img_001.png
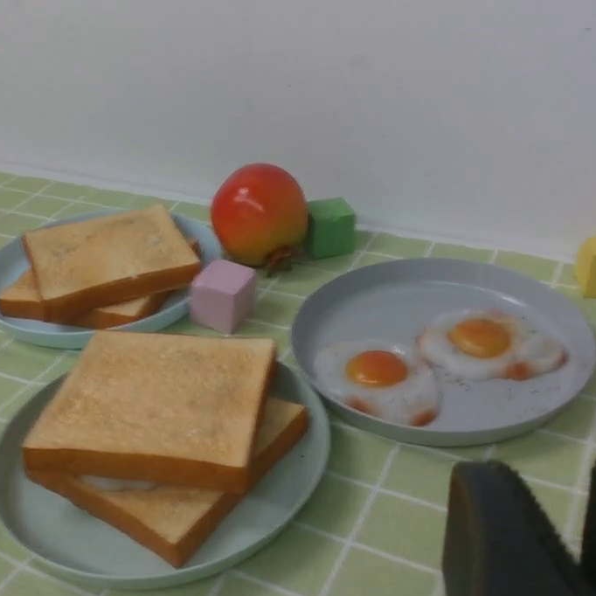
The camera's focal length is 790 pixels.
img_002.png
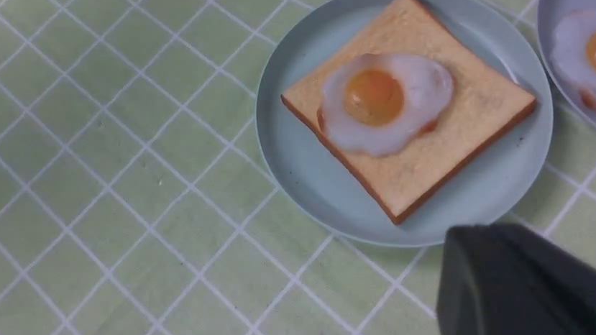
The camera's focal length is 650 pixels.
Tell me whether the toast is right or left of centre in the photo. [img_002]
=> Right.
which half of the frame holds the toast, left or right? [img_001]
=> Left.
